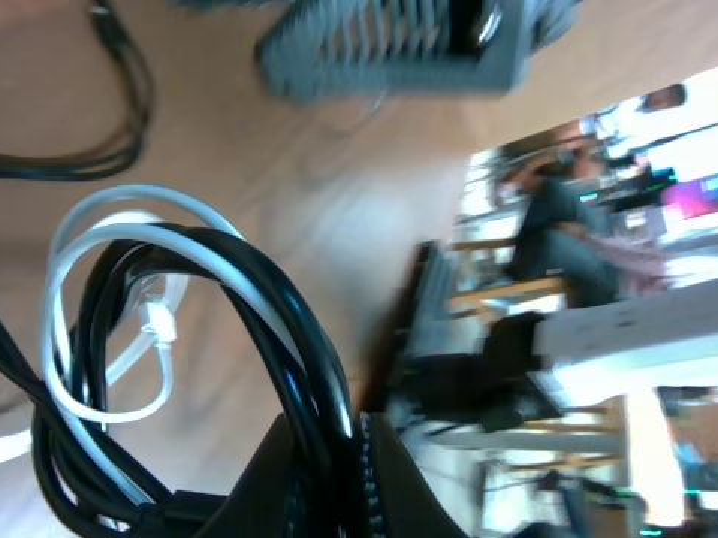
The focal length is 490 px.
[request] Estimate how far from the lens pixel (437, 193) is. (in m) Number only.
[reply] 0.702
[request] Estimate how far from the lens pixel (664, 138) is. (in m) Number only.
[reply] 2.934
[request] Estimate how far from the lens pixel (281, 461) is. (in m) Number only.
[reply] 0.072
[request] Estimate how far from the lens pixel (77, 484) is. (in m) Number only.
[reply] 0.126
